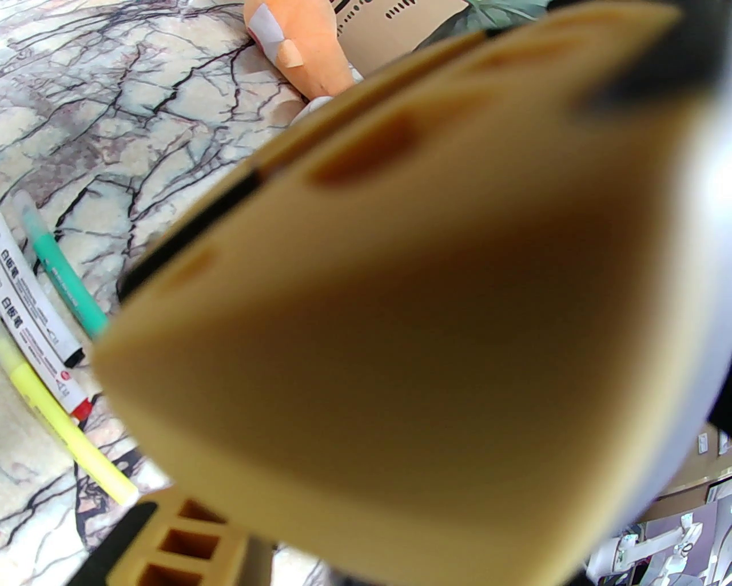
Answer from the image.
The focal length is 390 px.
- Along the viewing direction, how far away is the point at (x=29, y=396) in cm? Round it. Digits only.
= 14
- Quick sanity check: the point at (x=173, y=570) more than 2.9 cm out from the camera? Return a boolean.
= True
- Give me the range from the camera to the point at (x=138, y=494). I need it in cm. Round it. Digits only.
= 16
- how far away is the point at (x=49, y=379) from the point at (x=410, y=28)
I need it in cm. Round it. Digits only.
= 60
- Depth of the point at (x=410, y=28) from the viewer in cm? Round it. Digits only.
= 47
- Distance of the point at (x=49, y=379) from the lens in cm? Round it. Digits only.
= 15
